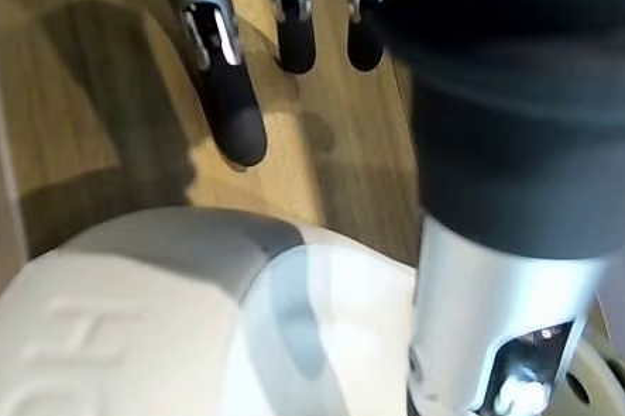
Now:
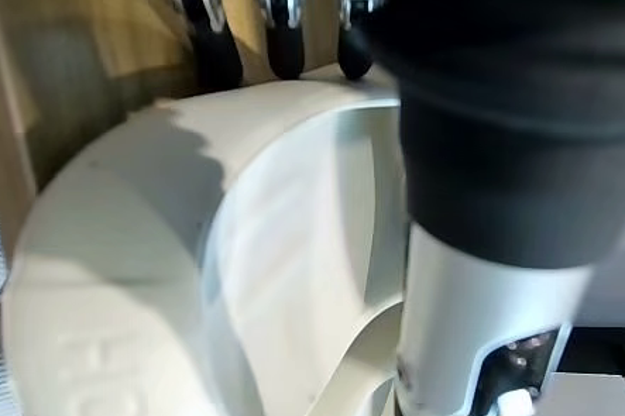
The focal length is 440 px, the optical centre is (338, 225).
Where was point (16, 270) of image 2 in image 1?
moved
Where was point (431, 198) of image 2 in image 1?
on the gripper
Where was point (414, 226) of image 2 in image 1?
on the gripper
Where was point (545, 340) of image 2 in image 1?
on the gripper
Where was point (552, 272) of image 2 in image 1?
on the gripper
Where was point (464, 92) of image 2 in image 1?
on the gripper
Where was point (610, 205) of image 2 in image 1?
on the gripper
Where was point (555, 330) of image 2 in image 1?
on the gripper
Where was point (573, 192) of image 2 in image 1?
on the gripper
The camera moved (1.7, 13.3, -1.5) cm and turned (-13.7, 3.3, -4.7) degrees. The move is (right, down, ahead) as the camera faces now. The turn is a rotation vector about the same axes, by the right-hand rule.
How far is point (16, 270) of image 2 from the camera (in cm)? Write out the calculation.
Match in image 1: it moved, so can't triangulate
Depth by eye ≈ 9.4 cm
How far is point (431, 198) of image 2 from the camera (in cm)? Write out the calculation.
Match in image 1: it moves with the camera, so can't triangulate
Depth by eye ≈ 7.8 cm
